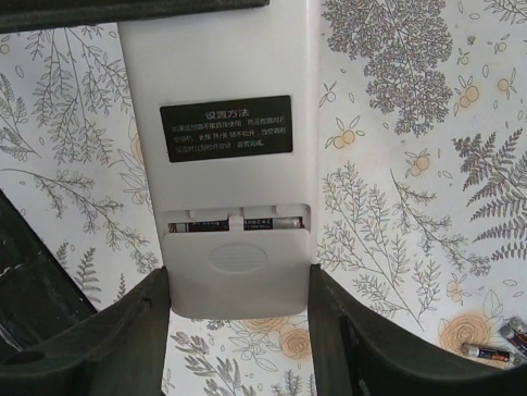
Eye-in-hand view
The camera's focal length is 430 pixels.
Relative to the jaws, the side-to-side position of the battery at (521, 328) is 8.9 inches to the right.
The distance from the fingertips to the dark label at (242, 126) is 2.1 inches.
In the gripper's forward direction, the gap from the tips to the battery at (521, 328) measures 3.0 inches.
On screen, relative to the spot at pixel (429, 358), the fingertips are higher.
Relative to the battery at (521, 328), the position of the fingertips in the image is higher.
